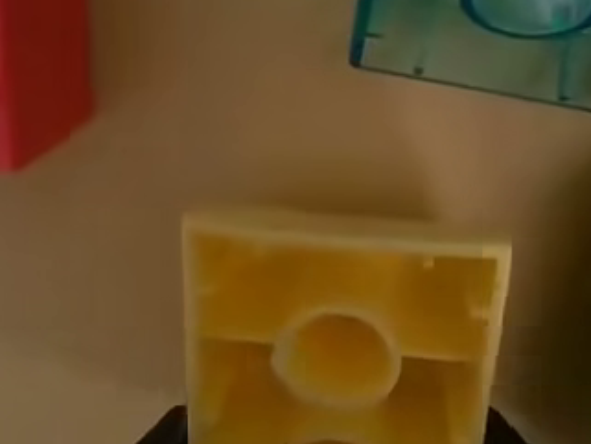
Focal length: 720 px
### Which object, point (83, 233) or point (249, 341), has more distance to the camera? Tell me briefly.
point (83, 233)

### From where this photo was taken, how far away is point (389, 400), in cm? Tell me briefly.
8.1 cm.

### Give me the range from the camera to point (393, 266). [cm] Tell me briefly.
Approximately 7.6 cm.

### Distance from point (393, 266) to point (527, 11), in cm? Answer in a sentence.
They're about 3.0 cm apart.

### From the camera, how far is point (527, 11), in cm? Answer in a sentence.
I'd estimate 7.3 cm.

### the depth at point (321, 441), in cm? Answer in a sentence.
It's about 8.4 cm away.

